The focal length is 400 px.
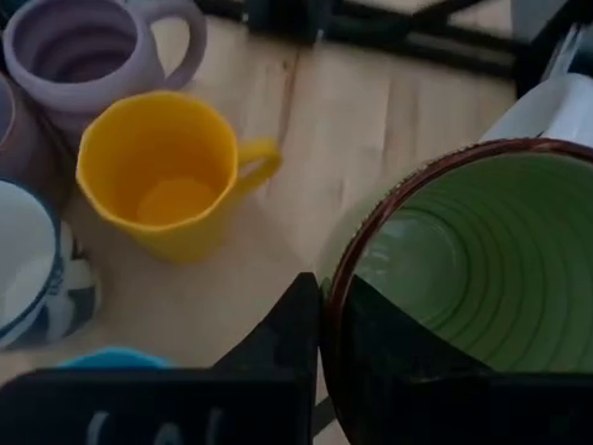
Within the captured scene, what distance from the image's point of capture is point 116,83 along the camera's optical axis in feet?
0.75

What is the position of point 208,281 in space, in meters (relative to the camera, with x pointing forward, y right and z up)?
(0.302, -0.067, -0.044)

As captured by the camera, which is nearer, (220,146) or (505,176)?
(505,176)

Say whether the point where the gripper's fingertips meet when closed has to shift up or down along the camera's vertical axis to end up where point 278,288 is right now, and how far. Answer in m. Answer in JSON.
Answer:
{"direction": "down", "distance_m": 0.031}

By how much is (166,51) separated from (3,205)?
40.7cm

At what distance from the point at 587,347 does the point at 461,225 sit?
5.1cm

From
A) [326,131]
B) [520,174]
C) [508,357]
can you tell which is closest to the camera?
[520,174]

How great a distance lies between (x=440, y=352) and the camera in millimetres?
64

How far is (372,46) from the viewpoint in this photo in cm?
59.0

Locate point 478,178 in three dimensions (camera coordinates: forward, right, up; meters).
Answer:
(0.113, 0.052, 0.012)

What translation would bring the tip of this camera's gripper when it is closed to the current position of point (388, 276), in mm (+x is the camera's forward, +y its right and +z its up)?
(43, 25, 0)

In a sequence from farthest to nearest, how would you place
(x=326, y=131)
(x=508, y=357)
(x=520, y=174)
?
(x=326, y=131) > (x=508, y=357) > (x=520, y=174)

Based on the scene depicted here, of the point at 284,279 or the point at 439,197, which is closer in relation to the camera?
the point at 439,197

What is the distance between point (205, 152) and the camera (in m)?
0.28

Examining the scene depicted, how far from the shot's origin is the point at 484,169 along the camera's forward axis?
0.341 feet

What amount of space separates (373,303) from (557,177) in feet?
0.19

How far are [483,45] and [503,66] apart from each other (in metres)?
0.04

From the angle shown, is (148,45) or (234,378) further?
(148,45)

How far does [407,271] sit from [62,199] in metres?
0.26

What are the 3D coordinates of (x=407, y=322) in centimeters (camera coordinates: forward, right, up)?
(7.6, 2.1, -1.9)

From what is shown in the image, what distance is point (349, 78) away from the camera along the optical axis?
0.57 m

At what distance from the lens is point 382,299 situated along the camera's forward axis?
3.47 inches

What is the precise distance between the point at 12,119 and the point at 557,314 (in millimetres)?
265

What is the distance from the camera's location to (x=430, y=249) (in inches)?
5.85

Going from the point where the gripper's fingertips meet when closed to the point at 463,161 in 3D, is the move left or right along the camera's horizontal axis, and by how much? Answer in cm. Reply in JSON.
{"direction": "right", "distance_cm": 2.7}

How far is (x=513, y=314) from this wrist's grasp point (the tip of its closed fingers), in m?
0.07

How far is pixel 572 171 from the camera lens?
9.4 centimetres
